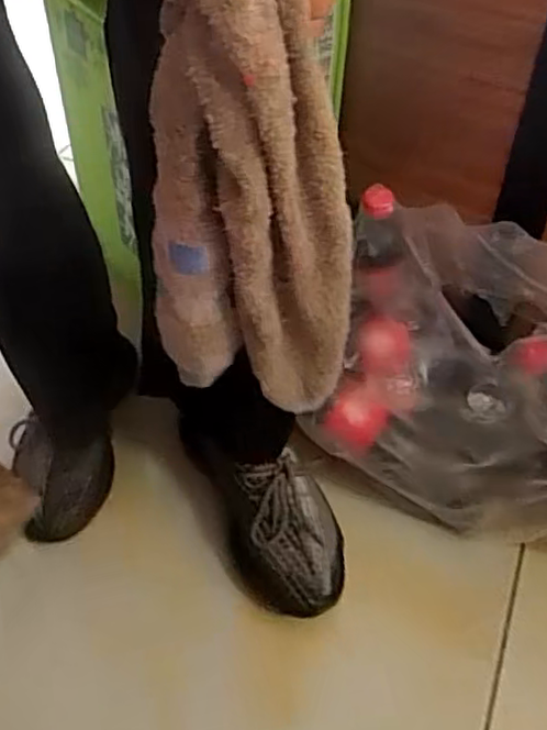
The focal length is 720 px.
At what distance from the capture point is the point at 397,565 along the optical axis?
69.3cm

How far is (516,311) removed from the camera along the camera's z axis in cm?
61.1

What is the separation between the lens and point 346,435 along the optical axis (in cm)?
70.4

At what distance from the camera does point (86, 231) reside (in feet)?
2.00

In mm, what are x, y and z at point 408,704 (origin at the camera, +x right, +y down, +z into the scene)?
(100, 254, 620)

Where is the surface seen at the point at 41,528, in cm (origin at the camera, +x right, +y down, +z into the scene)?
(-22.3, 14.7, 70.1)

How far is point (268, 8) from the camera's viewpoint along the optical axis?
29.4 cm

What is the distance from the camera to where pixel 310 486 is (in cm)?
70.7

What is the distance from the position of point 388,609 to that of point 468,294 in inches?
10.98

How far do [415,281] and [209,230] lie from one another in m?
0.30

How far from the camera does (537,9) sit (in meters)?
0.55

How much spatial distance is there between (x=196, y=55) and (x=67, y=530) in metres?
0.53

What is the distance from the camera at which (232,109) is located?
1.039 feet

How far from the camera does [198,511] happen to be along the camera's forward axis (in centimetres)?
73.5

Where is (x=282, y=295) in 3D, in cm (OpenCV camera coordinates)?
(0.4, -4.6, 43.9)

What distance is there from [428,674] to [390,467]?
164 mm

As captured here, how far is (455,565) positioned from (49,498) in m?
0.38

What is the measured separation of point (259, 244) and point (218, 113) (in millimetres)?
82
